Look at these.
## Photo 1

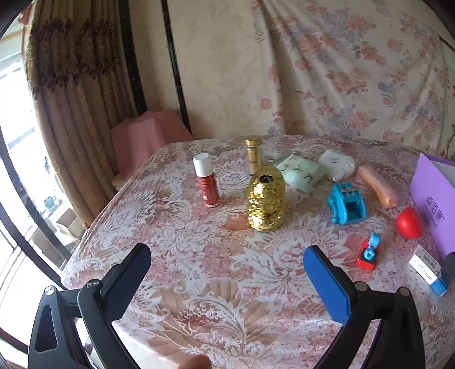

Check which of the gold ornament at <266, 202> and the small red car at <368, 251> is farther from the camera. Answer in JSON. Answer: {"answer": "gold ornament"}
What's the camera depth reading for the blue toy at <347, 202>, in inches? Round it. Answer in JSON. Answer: {"answer_in": 11}
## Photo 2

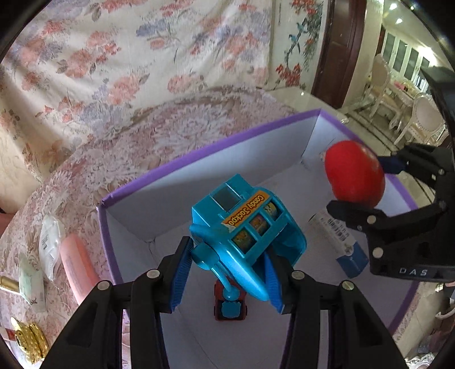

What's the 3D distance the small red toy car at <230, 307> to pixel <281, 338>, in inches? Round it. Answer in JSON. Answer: {"answer_in": 4}
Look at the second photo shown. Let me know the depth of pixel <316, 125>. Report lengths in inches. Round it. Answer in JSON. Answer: {"answer_in": 9}
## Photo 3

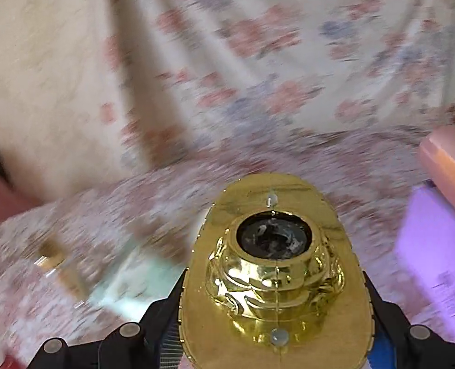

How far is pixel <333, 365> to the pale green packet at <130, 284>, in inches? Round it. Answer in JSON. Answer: {"answer_in": 11}
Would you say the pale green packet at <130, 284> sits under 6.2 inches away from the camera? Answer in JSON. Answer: {"answer": false}
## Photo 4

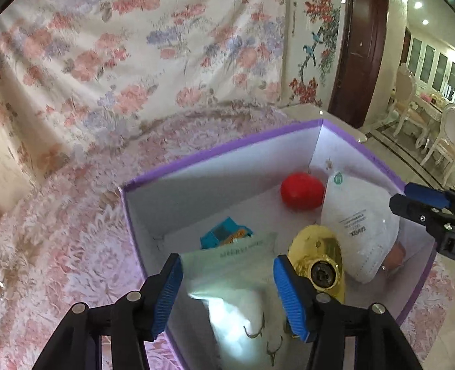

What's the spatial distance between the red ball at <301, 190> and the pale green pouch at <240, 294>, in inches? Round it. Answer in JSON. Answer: {"answer_in": 7}
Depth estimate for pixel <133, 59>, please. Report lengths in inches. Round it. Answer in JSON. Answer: {"answer_in": 21}
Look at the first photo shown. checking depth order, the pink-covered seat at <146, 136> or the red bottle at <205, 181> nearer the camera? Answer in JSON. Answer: {"answer": "red bottle"}
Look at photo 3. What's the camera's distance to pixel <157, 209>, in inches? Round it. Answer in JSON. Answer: {"answer_in": 19}
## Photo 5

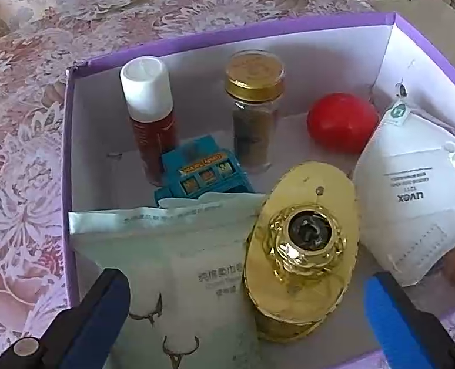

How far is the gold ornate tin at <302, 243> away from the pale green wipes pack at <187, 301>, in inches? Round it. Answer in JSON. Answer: {"answer_in": 3}
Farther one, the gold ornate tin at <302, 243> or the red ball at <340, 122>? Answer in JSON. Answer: {"answer": "red ball"}
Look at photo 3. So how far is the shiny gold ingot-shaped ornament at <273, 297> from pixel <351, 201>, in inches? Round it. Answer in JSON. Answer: {"answer_in": 16}
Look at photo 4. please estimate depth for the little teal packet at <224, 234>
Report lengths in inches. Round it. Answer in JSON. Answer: {"answer_in": 8}
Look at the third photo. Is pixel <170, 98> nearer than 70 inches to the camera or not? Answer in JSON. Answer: {"answer": true}
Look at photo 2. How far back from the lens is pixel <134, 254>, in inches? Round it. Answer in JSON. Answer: {"answer_in": 6}
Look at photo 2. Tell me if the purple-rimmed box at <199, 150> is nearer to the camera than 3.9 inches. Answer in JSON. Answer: {"answer": false}
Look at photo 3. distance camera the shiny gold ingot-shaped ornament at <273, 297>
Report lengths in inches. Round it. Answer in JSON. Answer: {"answer_in": 3}
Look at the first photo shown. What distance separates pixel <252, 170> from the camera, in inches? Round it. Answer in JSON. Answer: {"answer_in": 18}
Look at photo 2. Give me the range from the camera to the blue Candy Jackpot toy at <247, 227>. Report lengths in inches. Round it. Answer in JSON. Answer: {"answer_in": 4}
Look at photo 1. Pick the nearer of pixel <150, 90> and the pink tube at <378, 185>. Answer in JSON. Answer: {"answer": "pink tube at <378, 185>"}
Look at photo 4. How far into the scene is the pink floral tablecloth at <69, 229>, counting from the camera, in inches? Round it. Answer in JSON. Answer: {"answer_in": 11}
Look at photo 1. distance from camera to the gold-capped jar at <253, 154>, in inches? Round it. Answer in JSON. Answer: {"answer_in": 17}
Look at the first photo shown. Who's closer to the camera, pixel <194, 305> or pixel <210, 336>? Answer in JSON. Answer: {"answer": "pixel <210, 336>"}
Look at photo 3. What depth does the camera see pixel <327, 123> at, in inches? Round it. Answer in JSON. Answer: {"answer_in": 34}
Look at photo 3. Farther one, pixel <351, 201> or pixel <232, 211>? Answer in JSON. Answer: {"answer": "pixel <351, 201>"}
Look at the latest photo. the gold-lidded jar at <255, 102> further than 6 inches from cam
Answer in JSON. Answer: {"answer": true}
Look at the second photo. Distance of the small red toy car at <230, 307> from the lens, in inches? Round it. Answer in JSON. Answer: {"answer_in": 6}
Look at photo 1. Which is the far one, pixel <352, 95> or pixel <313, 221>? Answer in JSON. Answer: {"answer": "pixel <352, 95>"}
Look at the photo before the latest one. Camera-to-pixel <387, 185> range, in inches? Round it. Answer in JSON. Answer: {"answer_in": 8}
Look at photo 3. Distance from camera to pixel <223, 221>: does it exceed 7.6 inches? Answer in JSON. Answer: {"answer": false}
